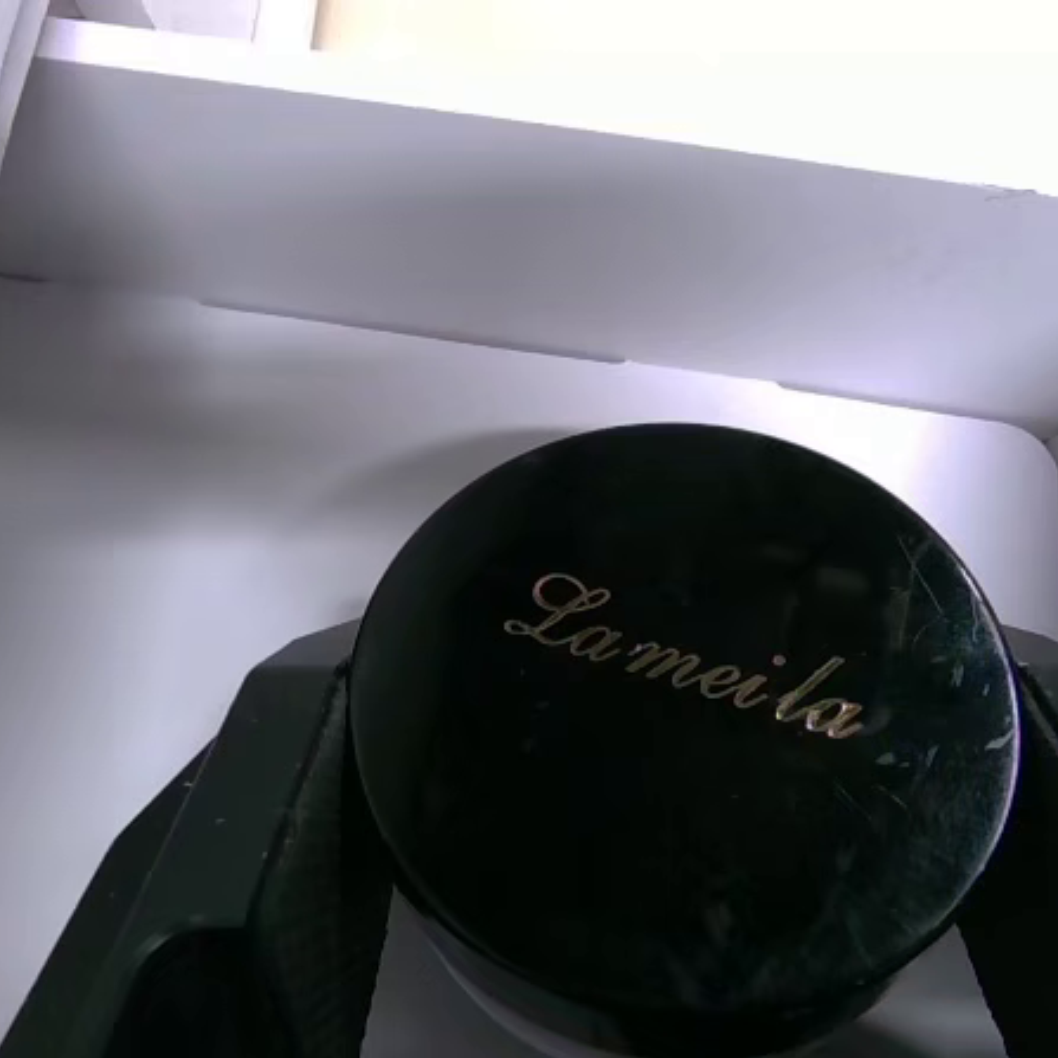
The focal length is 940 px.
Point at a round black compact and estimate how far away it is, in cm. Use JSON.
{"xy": [687, 720], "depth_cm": 6.8}
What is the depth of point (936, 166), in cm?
8.4
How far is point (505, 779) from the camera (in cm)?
6.6
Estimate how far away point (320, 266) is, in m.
0.10
